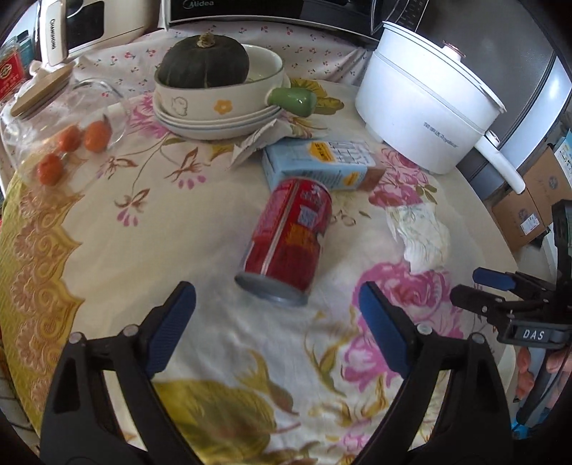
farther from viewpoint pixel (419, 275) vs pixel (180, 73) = Pixel (419, 275).
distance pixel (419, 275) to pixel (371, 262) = 6.3 centimeters.
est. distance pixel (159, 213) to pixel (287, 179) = 11.6 centimeters.
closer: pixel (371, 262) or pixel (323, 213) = Pixel (323, 213).
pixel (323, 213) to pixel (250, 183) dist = 8.7 centimeters.
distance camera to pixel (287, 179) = 16.4 centimeters.
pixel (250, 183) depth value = 20.8 centimeters.
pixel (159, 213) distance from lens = 17.6 centimeters.
